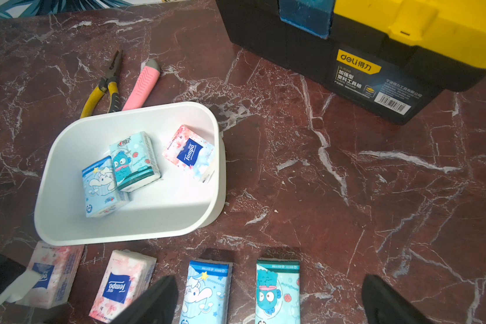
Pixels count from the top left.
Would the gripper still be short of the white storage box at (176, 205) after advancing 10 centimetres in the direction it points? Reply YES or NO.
YES

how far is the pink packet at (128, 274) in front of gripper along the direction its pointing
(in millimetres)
Something like 108 millimetres.

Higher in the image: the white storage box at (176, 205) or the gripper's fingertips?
The white storage box at (176, 205) is higher in the image.

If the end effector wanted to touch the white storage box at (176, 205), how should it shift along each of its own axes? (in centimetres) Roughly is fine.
Go 14 centimetres left, 9 centimetres down and 18 centimetres forward.

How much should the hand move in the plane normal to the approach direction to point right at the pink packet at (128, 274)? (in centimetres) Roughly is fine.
To center the pink packet at (128, 274) on the tool axis, the gripper moves 18 centimetres left and 13 centimetres down.

